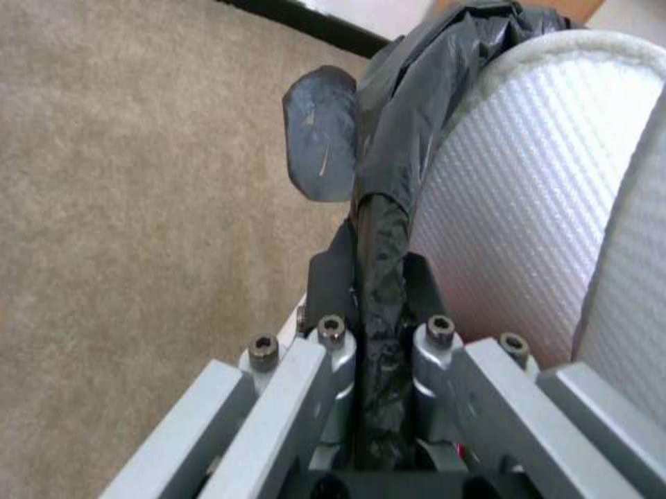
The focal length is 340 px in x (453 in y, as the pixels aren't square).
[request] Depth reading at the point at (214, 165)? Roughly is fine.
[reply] 0.58 m
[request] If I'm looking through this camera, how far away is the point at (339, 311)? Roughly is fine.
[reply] 0.10 m
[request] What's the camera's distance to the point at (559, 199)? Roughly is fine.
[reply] 0.13 m
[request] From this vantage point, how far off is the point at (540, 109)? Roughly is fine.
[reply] 0.12 m
